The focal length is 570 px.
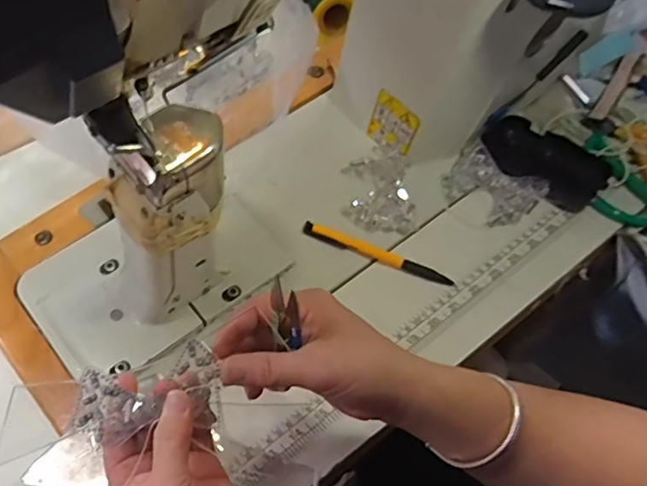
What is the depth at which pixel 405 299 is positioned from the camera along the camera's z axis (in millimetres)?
526

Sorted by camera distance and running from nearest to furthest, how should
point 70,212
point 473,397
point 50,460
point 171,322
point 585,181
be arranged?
point 473,397
point 50,460
point 171,322
point 70,212
point 585,181

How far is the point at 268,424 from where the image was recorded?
42.9cm

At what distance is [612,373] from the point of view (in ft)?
4.265

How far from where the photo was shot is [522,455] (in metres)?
0.361

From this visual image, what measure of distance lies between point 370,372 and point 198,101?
40.8 cm

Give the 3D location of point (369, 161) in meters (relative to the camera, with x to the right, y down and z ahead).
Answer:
(0.038, -0.074, 0.566)

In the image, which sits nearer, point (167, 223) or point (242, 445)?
point (167, 223)

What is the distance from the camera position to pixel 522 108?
655mm

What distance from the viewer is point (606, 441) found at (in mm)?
365

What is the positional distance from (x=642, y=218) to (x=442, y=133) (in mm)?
185

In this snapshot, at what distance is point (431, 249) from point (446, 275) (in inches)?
1.13

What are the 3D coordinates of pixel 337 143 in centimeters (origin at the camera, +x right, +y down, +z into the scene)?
(0.9, -9.7, 59.5)

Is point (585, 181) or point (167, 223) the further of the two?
point (585, 181)

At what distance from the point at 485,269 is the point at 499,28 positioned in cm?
19.1

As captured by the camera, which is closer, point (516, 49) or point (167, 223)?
point (167, 223)

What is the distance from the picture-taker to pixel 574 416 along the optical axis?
1.225 ft

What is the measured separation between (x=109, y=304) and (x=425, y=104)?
0.335m

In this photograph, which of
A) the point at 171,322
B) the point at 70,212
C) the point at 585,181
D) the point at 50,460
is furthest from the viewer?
the point at 585,181

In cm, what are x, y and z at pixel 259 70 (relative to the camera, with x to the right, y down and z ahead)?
(-7.4, -18.7, 64.9)

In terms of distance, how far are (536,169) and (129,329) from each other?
409 millimetres

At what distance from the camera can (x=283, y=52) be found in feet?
2.125

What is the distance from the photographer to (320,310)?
35.2 cm
